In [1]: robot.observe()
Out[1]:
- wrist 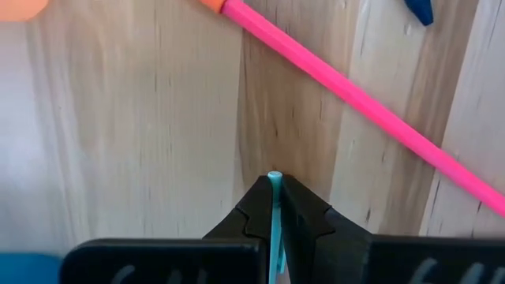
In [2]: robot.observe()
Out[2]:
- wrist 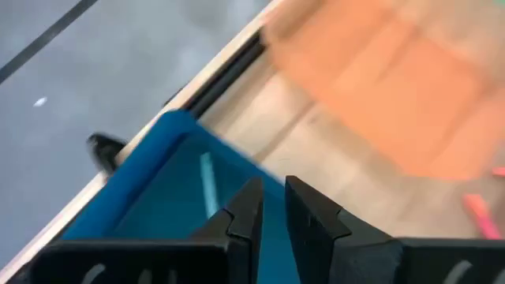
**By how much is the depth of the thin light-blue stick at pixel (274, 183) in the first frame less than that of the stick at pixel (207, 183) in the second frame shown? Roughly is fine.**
20 centimetres.

